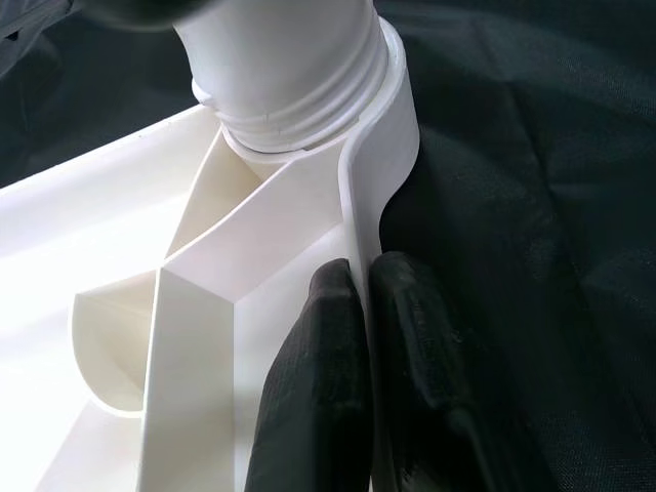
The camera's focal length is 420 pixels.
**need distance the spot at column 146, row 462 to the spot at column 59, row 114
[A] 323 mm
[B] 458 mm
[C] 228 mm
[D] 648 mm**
C

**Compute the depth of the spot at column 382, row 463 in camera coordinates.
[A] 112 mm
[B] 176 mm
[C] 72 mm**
C

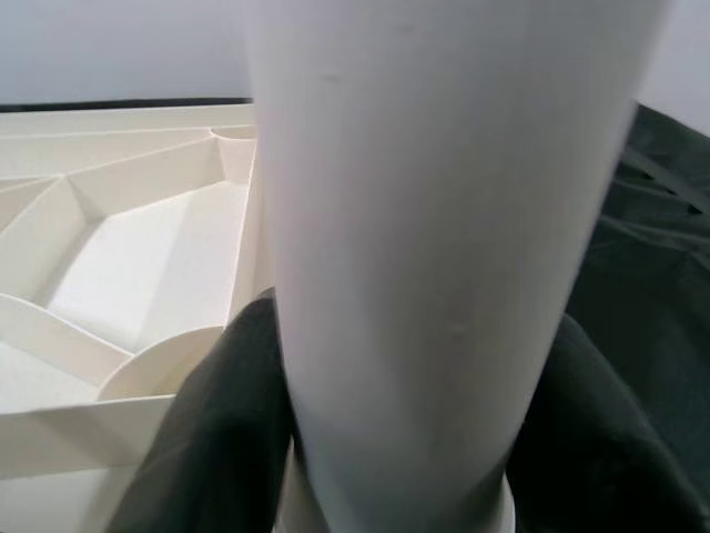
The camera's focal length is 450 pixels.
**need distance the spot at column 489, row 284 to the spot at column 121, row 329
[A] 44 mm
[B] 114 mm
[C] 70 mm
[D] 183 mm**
D

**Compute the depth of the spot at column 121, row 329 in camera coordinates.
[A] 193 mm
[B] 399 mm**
A

